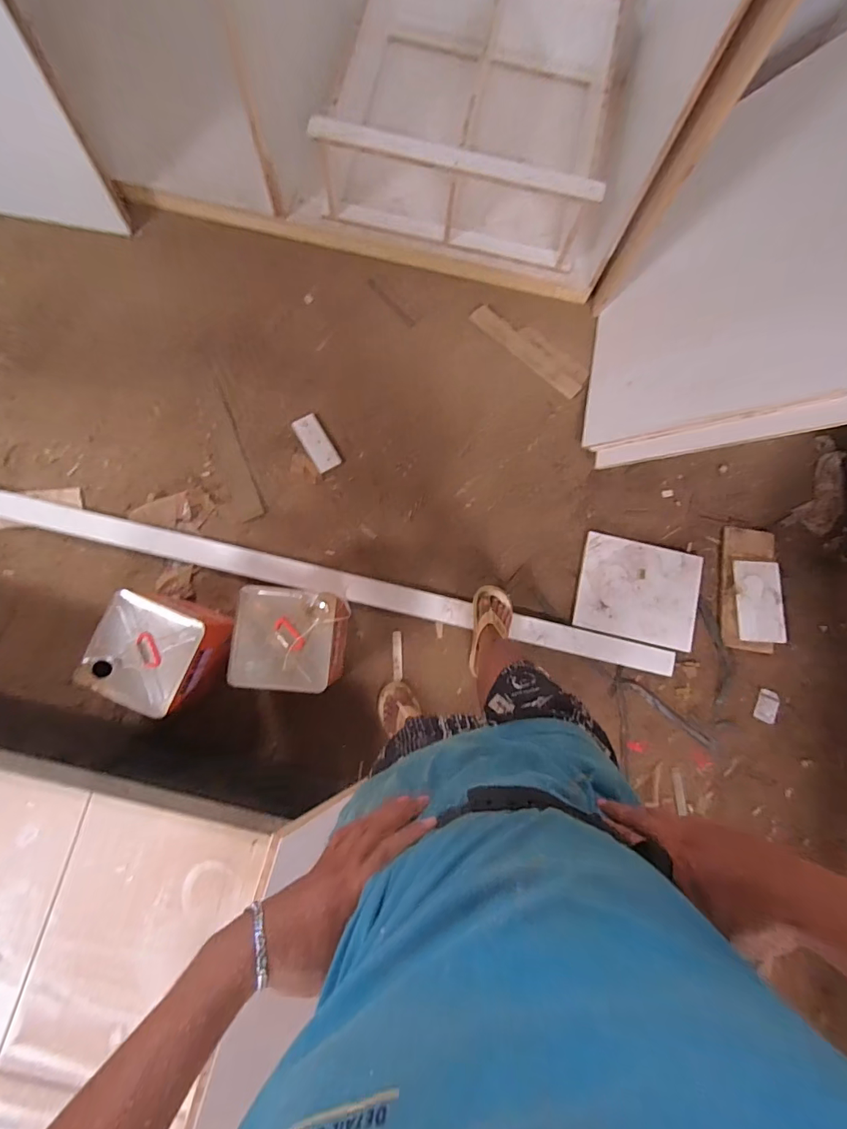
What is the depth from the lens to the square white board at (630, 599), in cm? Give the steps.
Edges: (578, 579), (698, 606)
True span across the line of sight ≈ 37.2 cm
Span in the image = √((698 − 578)² + (606 − 579)²) = 123 px
Focal length ≈ 460 px
Distance = focal length × true span ÷ span in the image = 460 × 37.2 ÷ 123 = 139.1 cm
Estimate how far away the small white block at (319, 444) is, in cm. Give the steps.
Edges: (301, 417), (333, 470)
True span across the line of sight ≈ 19.3 cm
Span in the image = √((333 − 301)² + (470 − 417)²) = 62 px
Distance = focal length × true span ÷ span in the image = 460 × 19.3 ÷ 62 = 143.2 cm
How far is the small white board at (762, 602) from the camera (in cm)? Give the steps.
Edges: (755, 561), (763, 643)
True span across the line of sight ≈ 25.1 cm
Span in the image = √((763 − 755)² + (643 − 561)²) = 82 px
Distance = focal length × true span ÷ span in the image = 460 × 25.1 ÷ 82 = 140.8 cm
